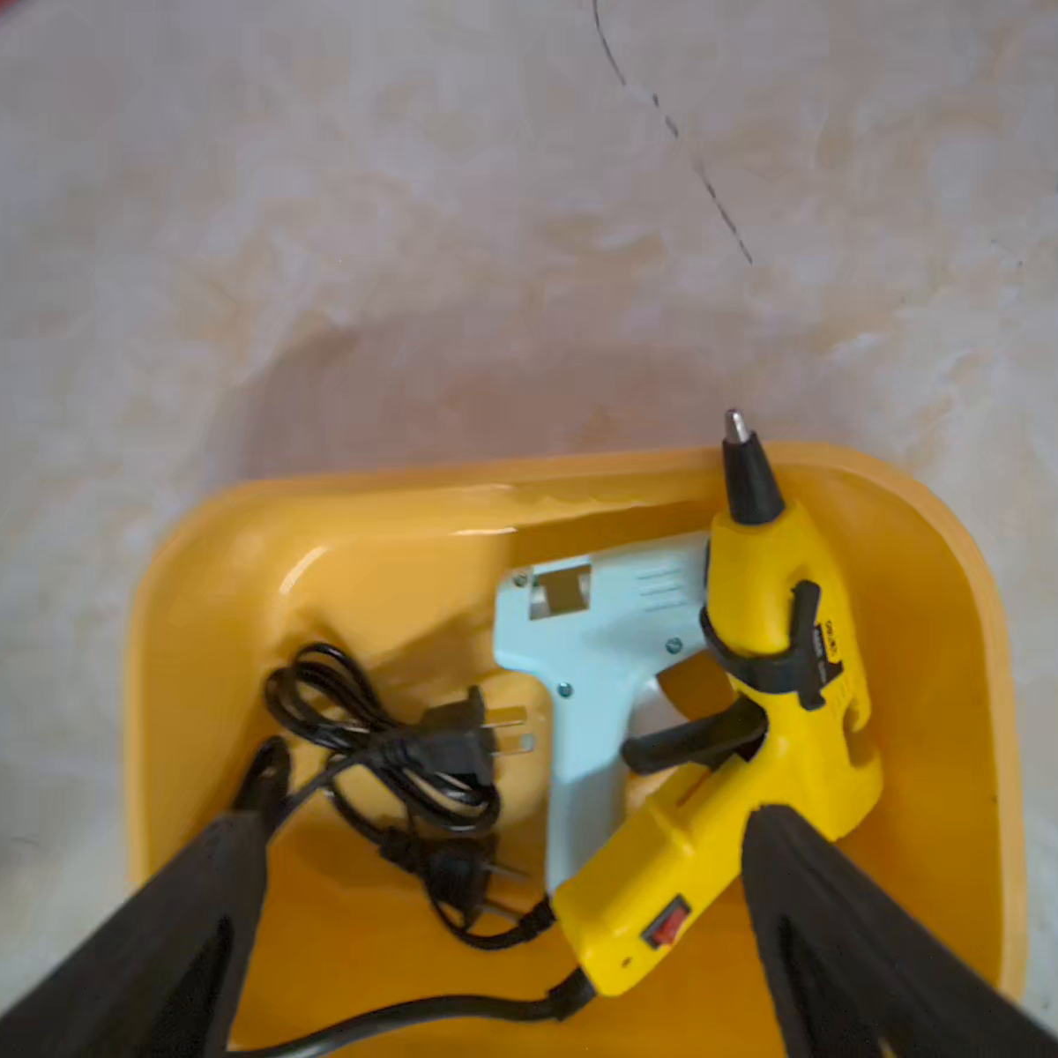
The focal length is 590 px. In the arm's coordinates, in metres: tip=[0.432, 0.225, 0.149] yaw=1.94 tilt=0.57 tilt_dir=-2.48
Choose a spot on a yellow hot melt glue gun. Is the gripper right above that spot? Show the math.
Yellow hot melt glue gun: pixel (678, 871)
Where the gripper would land: (556, 707)
Error right in the picture ≈ 0.036 m
Error up in the picture ≈ -0.034 m
Picture right, in the arm's axes = (cos(yaw), sin(yaw)) = (cos(1.94), sin(1.94)) = (-0.361, 0.933)
Picture up, in the arm's axes = (-sin(yaw), cos(yaw)) = (-0.933, -0.361)
Move = error right × picture right + error up × picture up = 0.036 × (-0.361, 0.933) + (-0.034) × (-0.933, -0.361) = (0.019, 0.046) m
Goal = tip + move = (0.432, 0.225) + (0.019, 0.046) = (0.451, 0.271) m
Distance to move = √(0.019² + 0.046²) = 0.050 m
Lined up (within 0.02 m)? 0.050 ≥ 0.02, so no
